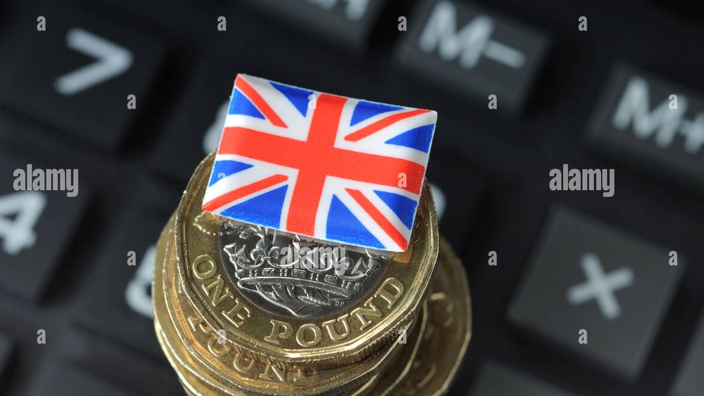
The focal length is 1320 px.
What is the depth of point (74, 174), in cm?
15.4
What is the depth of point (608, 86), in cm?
15.5
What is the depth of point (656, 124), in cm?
15.3
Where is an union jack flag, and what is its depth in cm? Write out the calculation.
Position in the image: (321, 163)
Opposite edges: (218, 147), (422, 180)
Apparent span = √((422 - 218)² + (180 - 147)²) = 207 px
Real span ≈ 1.8 cm
Depth = focal length · real span / apparent span = 1320 · 1.8 / 207 = 11.5 cm
